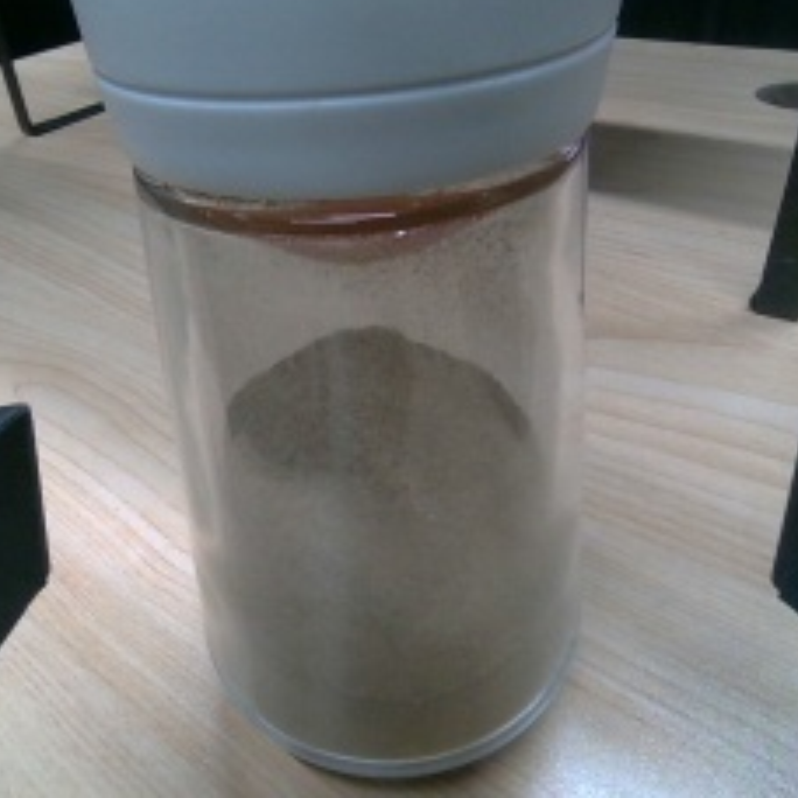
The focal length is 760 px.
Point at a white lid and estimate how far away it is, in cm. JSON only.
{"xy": [316, 78], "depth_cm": 6.3}
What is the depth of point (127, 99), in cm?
7.2
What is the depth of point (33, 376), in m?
0.21
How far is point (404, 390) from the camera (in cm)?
8.3
